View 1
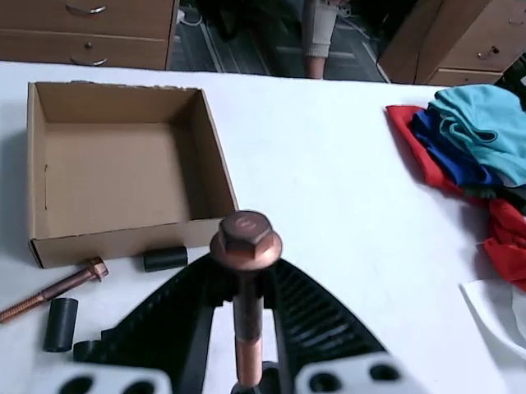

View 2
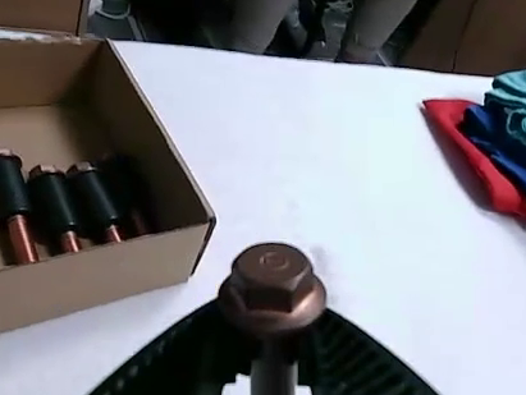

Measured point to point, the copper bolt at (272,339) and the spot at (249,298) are one centimetre apart.
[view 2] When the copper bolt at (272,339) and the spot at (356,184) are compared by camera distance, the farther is the spot at (356,184).
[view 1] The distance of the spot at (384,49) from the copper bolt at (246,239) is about two hundred thirteen centimetres.
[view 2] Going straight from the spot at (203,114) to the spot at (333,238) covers thirteen centimetres.
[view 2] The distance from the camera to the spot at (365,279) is thirty-seven centimetres.
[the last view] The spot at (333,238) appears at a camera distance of thirty-eight centimetres.
